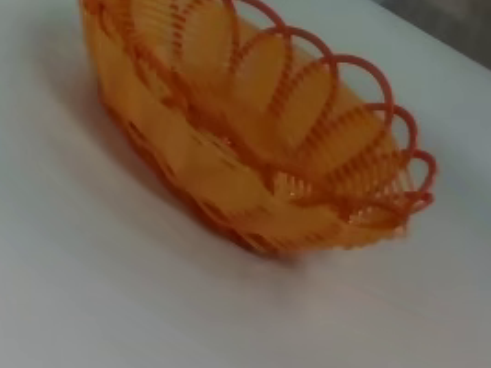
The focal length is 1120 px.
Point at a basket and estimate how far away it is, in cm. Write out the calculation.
Location: (190, 96)
Opposite edges: (83, 28), (411, 214)
Apparent size = √((411 - 83)² + (214 - 28)²) = 377 px
Actual size ≈ 14.5 cm
Distance from the camera = focal length × actual size / apparent size = 1120 × 14.5 / 377 = 43.1 cm
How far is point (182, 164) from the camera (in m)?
0.419
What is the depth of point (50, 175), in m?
0.412
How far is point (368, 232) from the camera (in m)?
0.409
